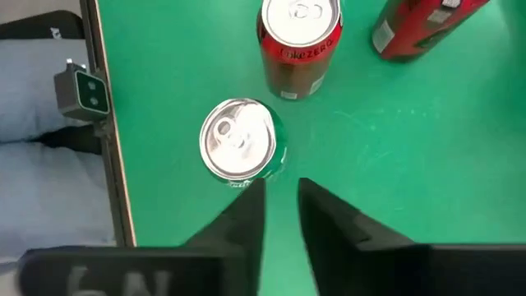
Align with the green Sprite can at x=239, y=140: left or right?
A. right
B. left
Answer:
B
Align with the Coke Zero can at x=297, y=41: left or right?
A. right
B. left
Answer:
A
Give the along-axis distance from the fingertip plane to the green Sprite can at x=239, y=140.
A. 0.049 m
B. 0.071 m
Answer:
B
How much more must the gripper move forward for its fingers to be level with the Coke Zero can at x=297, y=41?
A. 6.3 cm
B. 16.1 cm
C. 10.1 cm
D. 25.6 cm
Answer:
C
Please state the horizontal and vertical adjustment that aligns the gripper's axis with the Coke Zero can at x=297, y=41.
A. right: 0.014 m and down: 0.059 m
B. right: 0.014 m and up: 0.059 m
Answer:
B
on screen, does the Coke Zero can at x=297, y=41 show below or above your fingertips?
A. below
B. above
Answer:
B
